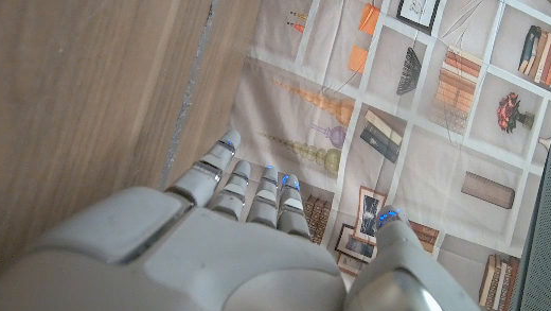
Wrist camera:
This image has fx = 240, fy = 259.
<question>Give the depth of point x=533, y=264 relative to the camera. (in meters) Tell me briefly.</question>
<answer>The depth of point x=533, y=264 is 0.986 m.</answer>
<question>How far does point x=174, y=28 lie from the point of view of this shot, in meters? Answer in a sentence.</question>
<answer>The estimated depth of point x=174, y=28 from the camera is 0.209 m.</answer>
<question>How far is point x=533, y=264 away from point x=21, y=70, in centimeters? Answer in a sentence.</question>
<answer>The direct distance between point x=533, y=264 and point x=21, y=70 works out to 165.2 cm.</answer>
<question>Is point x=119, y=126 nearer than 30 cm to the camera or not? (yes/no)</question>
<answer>yes</answer>
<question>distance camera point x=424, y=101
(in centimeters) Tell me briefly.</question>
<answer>From the lens, point x=424, y=101 is about 54.5 cm away.</answer>
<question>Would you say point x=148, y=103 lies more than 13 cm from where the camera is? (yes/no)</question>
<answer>yes</answer>
